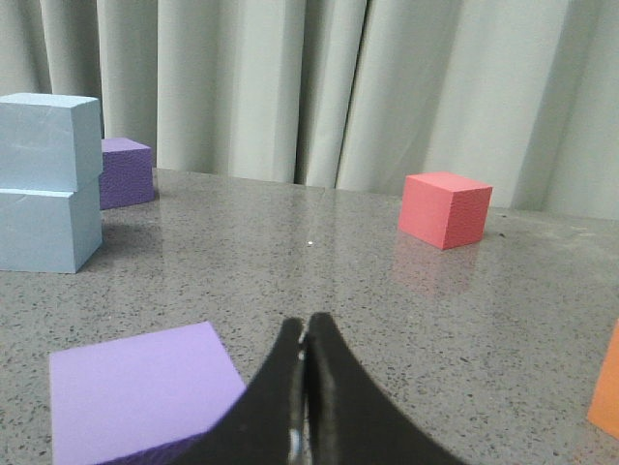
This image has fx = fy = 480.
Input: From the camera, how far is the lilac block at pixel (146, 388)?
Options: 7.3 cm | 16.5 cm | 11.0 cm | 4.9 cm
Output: 16.5 cm
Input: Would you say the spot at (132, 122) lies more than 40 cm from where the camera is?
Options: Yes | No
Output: Yes
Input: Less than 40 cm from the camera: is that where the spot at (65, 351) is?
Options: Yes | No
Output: Yes
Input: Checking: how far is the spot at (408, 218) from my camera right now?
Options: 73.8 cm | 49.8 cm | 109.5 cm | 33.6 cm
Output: 49.8 cm
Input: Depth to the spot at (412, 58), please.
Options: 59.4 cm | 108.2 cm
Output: 59.4 cm
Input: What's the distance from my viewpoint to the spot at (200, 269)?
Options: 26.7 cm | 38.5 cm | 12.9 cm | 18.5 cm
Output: 38.5 cm
